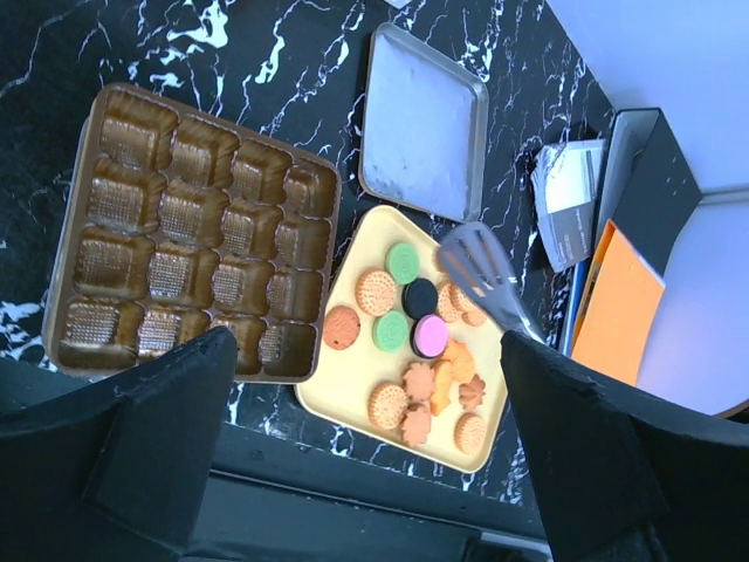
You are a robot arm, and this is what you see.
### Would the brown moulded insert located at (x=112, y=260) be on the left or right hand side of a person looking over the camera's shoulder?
Left.

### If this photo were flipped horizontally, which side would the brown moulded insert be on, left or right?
Right.

